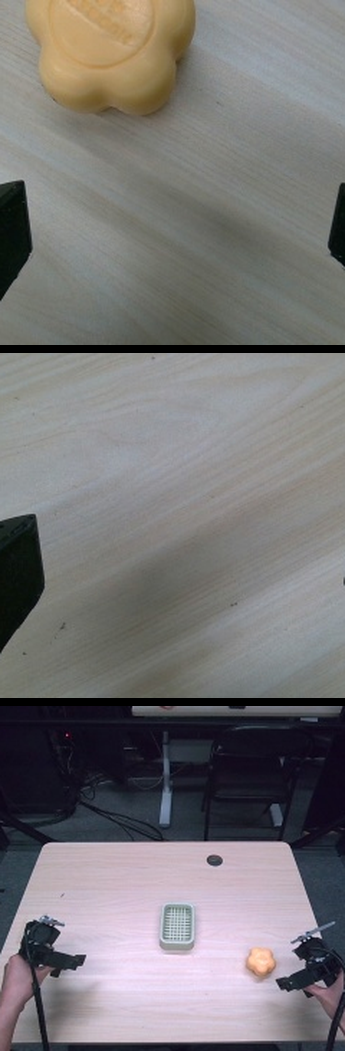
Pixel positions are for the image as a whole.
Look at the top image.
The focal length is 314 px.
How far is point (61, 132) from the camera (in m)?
0.144
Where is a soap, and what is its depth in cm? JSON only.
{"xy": [110, 49], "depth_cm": 10.7}
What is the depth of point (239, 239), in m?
0.137
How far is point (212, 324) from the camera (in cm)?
13.7
